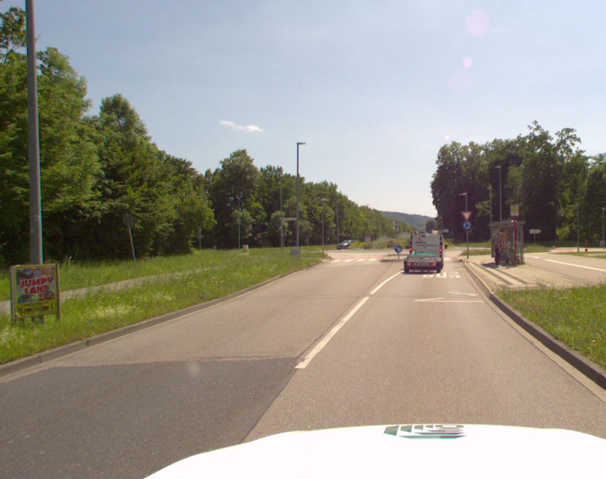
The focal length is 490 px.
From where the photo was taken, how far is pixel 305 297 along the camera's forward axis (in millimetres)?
14482

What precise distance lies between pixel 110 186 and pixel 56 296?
22040 mm

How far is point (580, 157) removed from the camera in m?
70.1

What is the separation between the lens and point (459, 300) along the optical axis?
1237cm

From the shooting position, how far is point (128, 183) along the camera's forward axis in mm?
31775

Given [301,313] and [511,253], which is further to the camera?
[511,253]

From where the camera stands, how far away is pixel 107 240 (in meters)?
31.7

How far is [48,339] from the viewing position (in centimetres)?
856

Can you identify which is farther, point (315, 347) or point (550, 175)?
point (550, 175)

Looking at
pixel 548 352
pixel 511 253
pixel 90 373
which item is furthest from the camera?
pixel 511 253

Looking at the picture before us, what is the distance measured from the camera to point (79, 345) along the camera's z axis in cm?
868

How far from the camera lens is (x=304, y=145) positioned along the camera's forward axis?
120ft

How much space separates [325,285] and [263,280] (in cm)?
322

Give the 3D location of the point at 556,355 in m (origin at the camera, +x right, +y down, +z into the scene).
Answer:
(3.27, 1.48, 5.77)

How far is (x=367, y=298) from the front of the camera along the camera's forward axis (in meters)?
13.3

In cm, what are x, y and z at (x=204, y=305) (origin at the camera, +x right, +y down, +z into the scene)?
(-227, 163, 1328)

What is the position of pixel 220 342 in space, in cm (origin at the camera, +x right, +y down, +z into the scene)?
(-116, 159, 818)

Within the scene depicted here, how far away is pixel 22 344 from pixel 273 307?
5402 millimetres

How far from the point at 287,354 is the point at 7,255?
2354 cm

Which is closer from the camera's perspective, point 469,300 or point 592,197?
point 469,300

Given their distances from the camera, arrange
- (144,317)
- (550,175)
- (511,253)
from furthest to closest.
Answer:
(550,175) → (511,253) → (144,317)

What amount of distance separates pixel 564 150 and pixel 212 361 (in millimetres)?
78406

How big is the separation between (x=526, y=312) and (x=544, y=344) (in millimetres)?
2120
